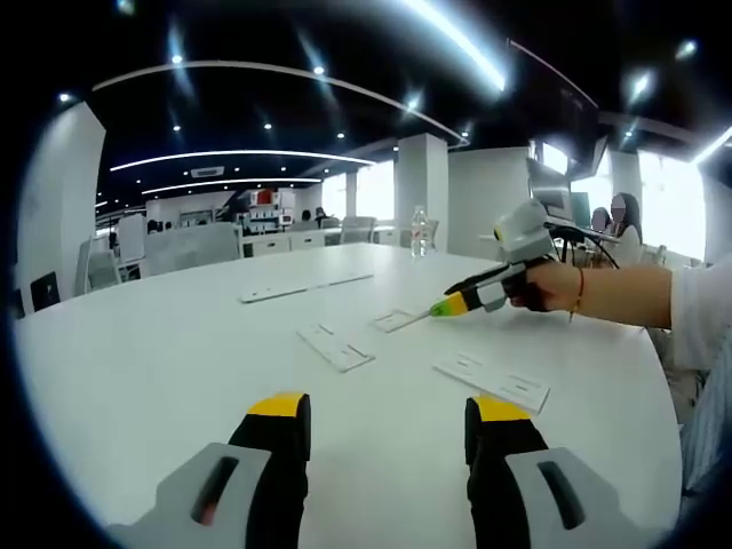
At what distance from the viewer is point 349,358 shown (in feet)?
0.766

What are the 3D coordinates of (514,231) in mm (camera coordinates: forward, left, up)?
(273, -168, 65)

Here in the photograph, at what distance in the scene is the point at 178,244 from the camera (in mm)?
781

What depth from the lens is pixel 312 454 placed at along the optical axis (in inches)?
4.64

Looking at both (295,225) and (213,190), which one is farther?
(213,190)

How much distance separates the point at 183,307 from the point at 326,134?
4.775 meters

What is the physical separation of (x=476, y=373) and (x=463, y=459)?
0.100 m

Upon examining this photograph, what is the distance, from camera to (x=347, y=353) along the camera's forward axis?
0.794 feet

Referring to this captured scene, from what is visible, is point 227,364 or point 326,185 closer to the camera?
point 227,364

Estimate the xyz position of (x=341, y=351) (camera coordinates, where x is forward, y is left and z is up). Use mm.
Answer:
(248, 44, -74)

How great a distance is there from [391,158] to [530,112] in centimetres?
356.0

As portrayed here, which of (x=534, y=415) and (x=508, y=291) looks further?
(x=508, y=291)

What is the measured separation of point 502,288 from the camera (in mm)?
278

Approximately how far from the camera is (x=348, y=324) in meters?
0.315

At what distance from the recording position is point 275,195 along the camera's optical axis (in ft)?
19.081

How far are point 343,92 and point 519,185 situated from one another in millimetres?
3576

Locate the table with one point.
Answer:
(137, 355)

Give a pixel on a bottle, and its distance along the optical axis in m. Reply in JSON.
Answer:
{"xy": [419, 231], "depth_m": 0.837}

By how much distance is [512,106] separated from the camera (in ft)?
8.200
